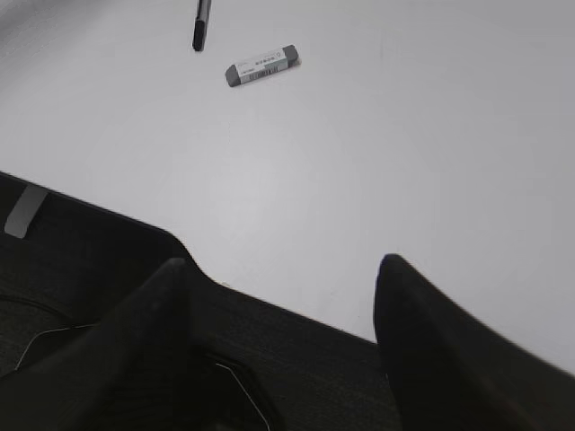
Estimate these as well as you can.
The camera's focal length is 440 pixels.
Are my finger tips less than 30 inches off from the eraser?
Yes
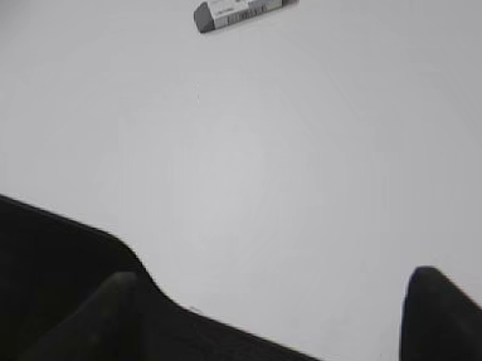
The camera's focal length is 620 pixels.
Are my finger tips less than 8.4 inches off from the eraser at pixel (244, 4)?
No
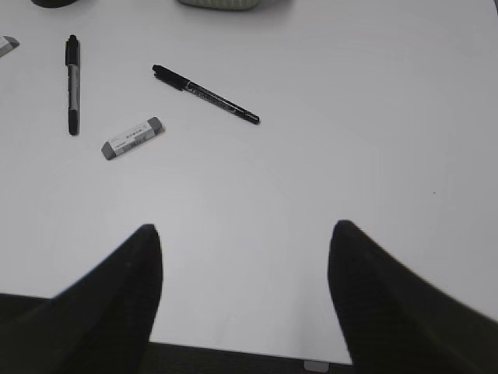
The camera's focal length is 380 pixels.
Are my finger tips less than 30 inches off from the eraser?
Yes
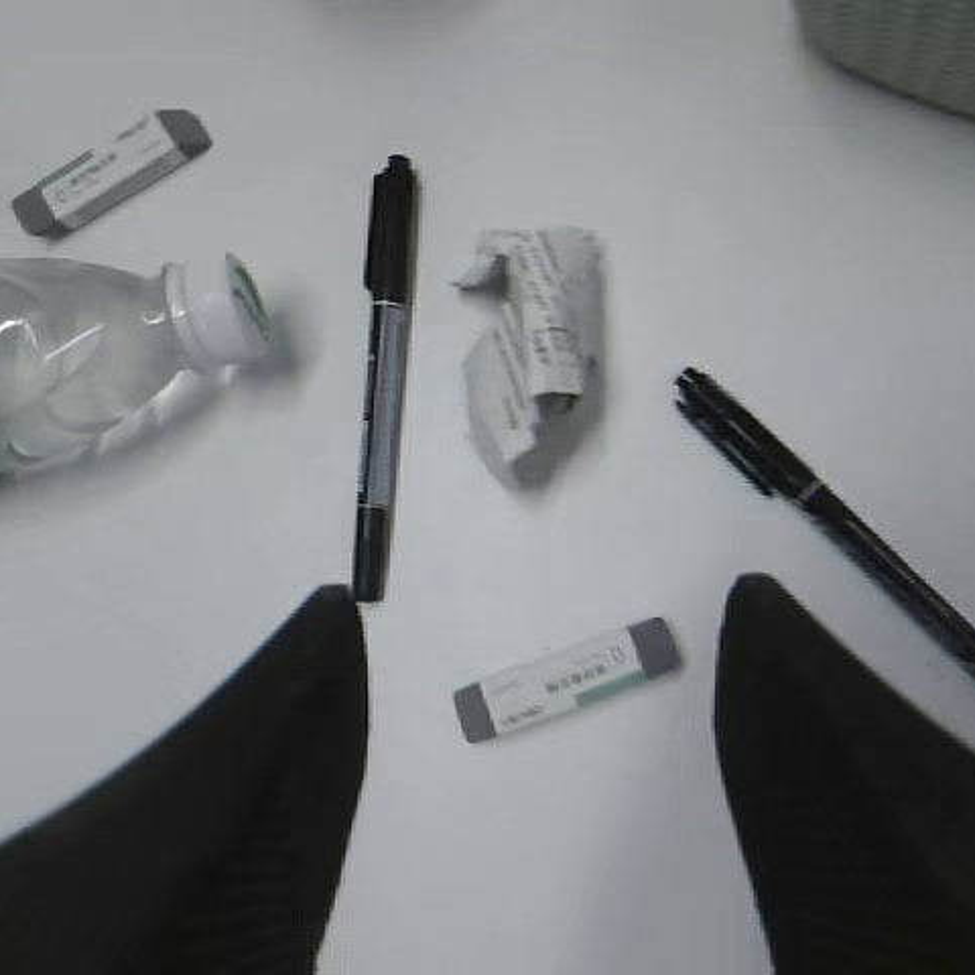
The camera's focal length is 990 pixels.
Are my finger tips less than 2.4 inches off from the paper at pixel (541, 352)?
No
